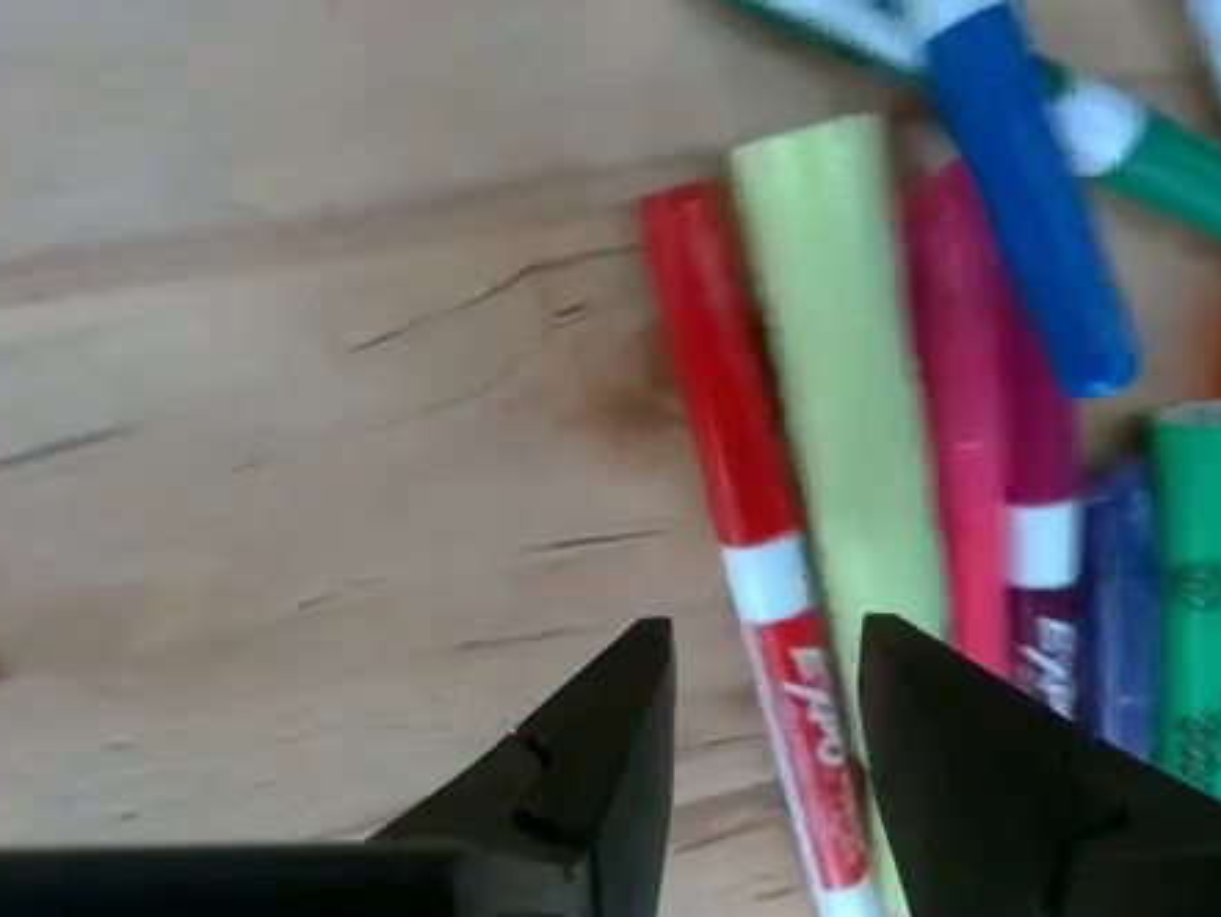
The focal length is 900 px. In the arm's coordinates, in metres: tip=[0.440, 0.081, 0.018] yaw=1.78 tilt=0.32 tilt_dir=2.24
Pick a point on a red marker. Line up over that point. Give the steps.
Red marker: at (738, 526)
Where the gripper would land: (738, 607)
Error right in the image: about -0.001 m
Error up in the image: about 0.011 m
Image right, in the arm's axes = (cos(yaw), sin(yaw)) = (cos(1.78), sin(1.78)) = (-0.208, 0.978)
Image up, in the arm's axes = (-sin(yaw), cos(yaw)) = (-0.978, -0.208)
Move = error right * image right + error up * image up = -0.001 * (-0.208, 0.978) + 0.011 * (-0.978, -0.208) = (-0.011, -0.003) m
Goal = tip + move = (0.440, 0.081) + (-0.011, -0.003) = (0.429, 0.078) m
Distance to move = sqrt((-0.011)^2 + (-0.003)^2) = 0.011 m
Lined up before the move (within 0.02 m)? 0.011 < 0.02, so yes
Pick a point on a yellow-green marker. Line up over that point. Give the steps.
Yellow-green marker: at (841, 360)
Where the gripper would land: (738, 607)
Error right in the image: about 0.011 m
Error up in the image: about 0.033 m
Image right, in the arm's axes = (cos(yaw), sin(yaw)) = (cos(1.78), sin(1.78)) = (-0.208, 0.978)
Image up, in the arm's axes = (-sin(yaw), cos(yaw)) = (-0.978, -0.208)
Move = error right * image right + error up * image up = 0.011 * (-0.208, 0.978) + 0.033 * (-0.978, -0.208) = (-0.035, 0.004) m
Goal = tip + move = (0.440, 0.081) + (-0.035, 0.004) = (0.405, 0.085) m
Distance to move = sqrt((-0.035)^2 + 0.004^2) = 0.035 m
Lined up before the move (within 0.02 m)? 0.035 >= 0.02, so no
